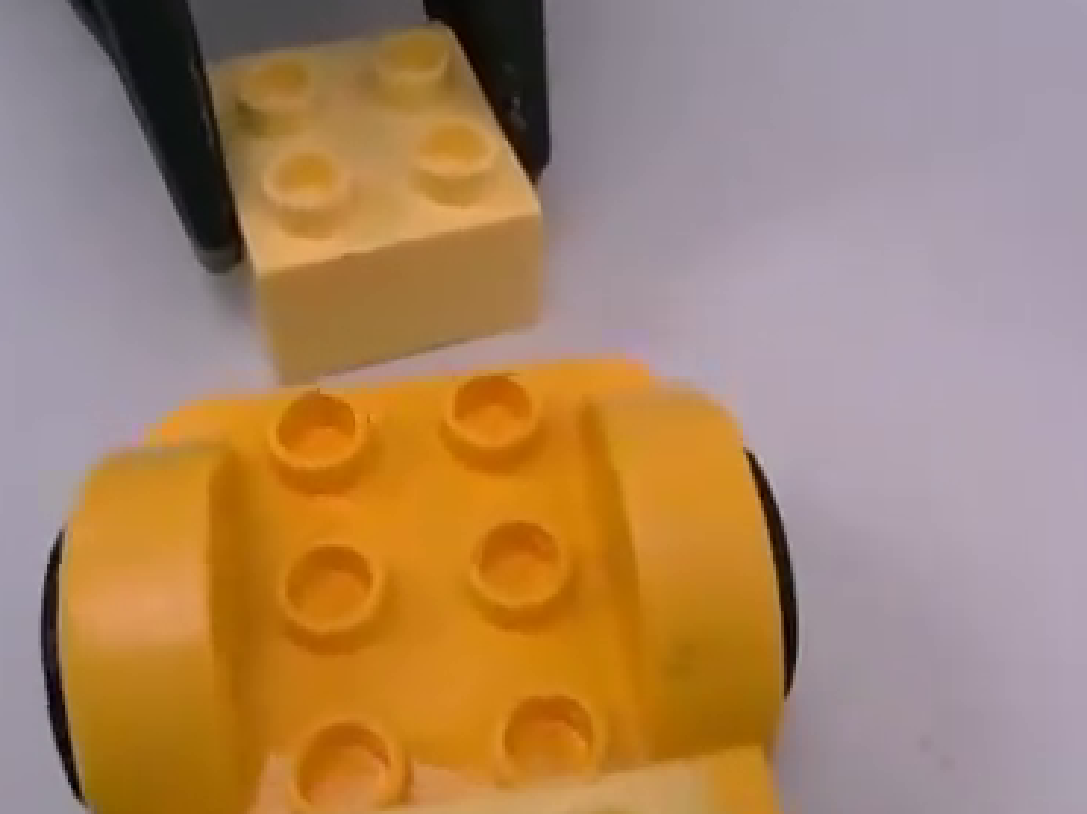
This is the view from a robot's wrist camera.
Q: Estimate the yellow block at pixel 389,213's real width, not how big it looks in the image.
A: 3 centimeters
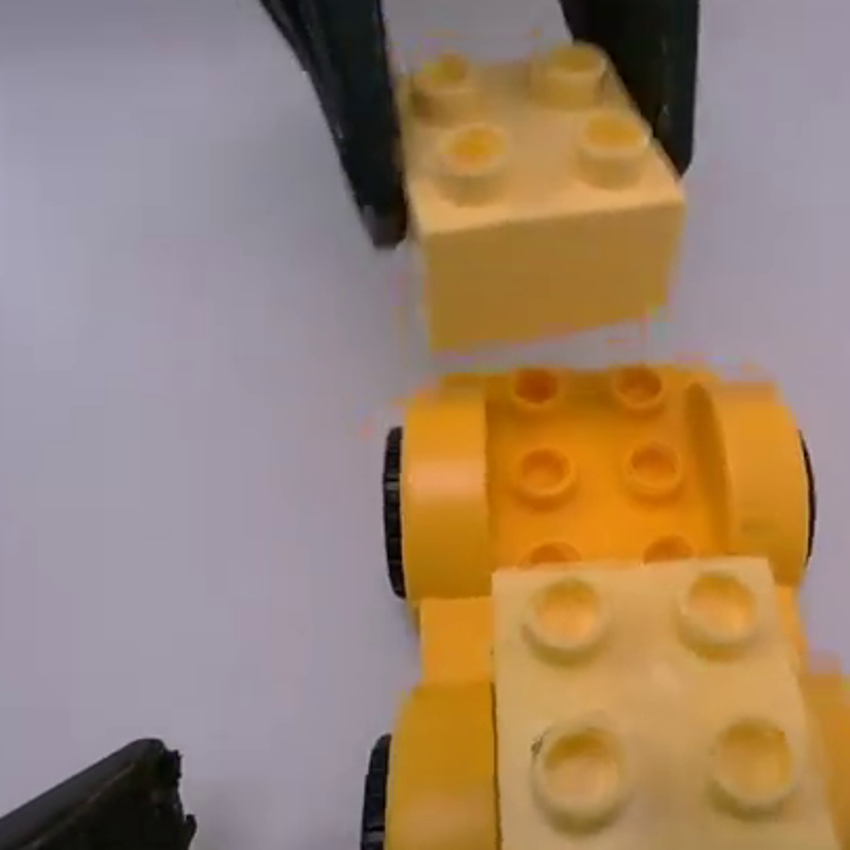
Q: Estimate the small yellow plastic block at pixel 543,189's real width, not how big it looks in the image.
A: 3 centimeters
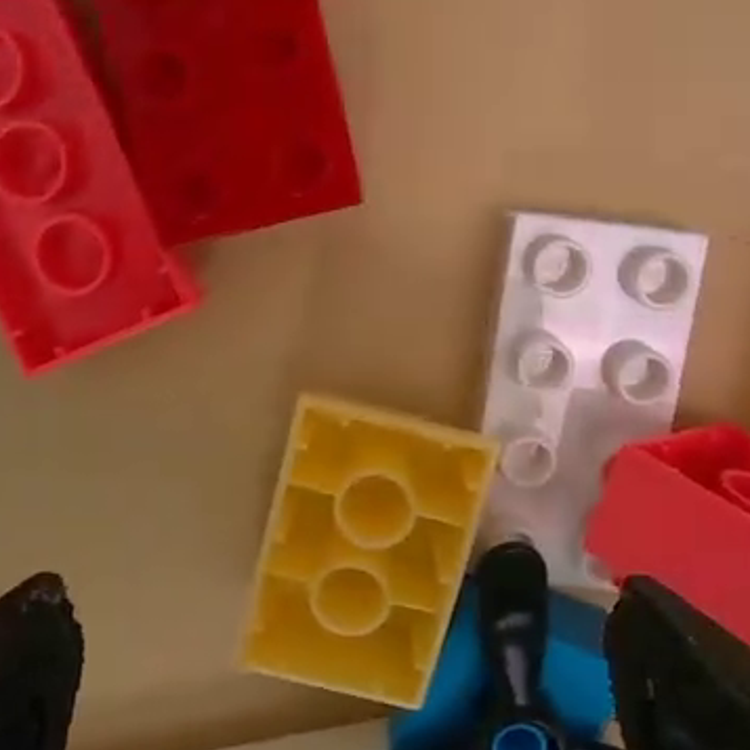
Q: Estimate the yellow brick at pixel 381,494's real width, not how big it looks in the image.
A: 3 centimeters
